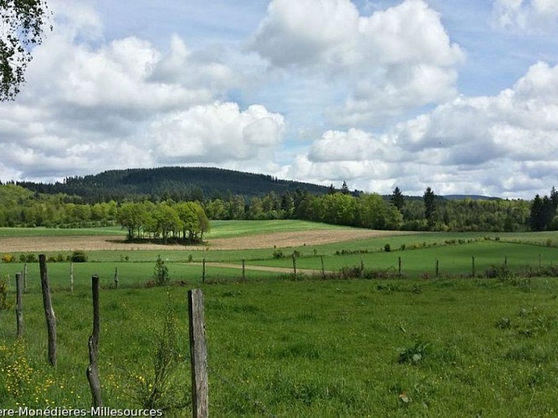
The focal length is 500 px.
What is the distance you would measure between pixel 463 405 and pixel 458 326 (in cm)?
953

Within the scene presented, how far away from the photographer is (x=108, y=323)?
1971 cm

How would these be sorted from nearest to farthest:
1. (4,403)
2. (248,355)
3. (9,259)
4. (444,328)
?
(4,403), (248,355), (444,328), (9,259)

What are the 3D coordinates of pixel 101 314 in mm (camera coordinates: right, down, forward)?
(-7882, 4703, 21856)

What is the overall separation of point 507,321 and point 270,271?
39522 mm

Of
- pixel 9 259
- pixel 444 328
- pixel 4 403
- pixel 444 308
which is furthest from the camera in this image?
pixel 9 259

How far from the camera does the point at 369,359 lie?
1357cm

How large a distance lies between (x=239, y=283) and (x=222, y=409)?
30.0 meters

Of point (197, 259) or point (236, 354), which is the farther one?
point (197, 259)

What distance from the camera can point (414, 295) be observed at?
2991 cm

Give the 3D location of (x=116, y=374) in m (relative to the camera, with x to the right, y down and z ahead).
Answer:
(-3.71, 3.77, 11.24)

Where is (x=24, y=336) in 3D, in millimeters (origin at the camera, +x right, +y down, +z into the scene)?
(-6792, 3407, 13090)

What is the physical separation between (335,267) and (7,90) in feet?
156

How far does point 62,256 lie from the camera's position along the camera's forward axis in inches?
2848

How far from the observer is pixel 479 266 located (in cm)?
5896

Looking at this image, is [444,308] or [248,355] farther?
[444,308]

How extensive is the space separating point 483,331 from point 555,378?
6.22m

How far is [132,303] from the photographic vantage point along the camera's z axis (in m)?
25.9

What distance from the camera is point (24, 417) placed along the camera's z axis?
7.36m

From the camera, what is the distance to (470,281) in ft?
126

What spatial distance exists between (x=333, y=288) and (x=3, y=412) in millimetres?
27543

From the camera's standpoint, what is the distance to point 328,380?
430 inches

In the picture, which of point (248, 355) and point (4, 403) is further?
point (248, 355)
